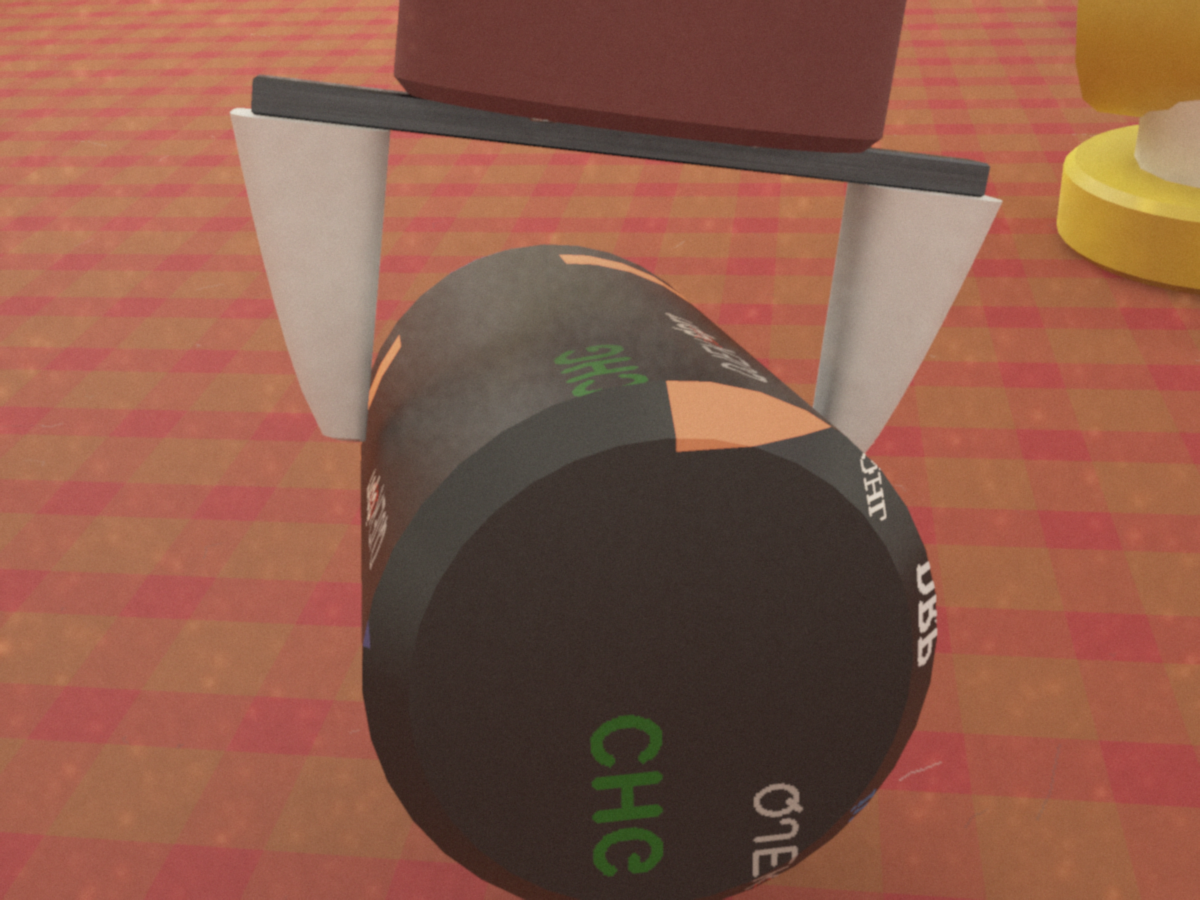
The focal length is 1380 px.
Which is nearer to us in this shot, point (1057, 44) or the jar seen at (623, 590)?
=> The jar seen at (623, 590).
Tell me how far into the scene point (836, 13) sits, measured from the camera.
=> Around 0.20 m.
Find the distance between point (504, 755) and the camera.
=> Around 0.19 m.
